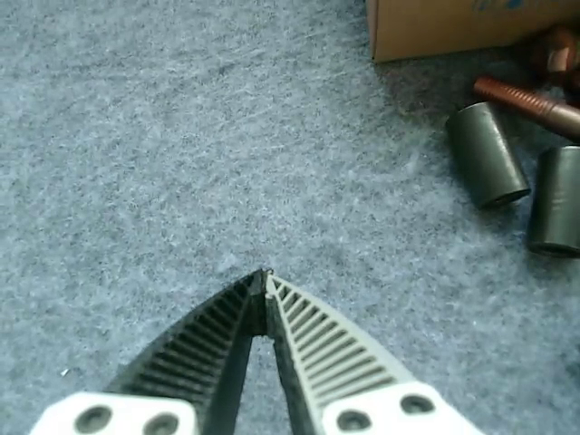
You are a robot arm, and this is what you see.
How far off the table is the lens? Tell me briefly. It's 15.3 cm up.
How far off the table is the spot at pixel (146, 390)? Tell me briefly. Its height is 7.3 cm.
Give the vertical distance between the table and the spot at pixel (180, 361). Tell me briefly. Its height is 6.4 cm.
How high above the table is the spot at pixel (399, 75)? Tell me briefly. Its height is 0.0 cm.
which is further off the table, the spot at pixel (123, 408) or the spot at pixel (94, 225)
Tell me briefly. It's the spot at pixel (123, 408).
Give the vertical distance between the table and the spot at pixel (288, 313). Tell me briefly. It's 4.5 cm up.
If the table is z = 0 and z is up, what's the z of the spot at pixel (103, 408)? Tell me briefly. It's 8.1 cm up.
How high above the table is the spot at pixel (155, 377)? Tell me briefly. It's 6.9 cm up.
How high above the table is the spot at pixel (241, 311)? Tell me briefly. Its height is 4.5 cm.
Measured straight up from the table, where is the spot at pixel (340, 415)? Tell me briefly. It's 7.4 cm up.
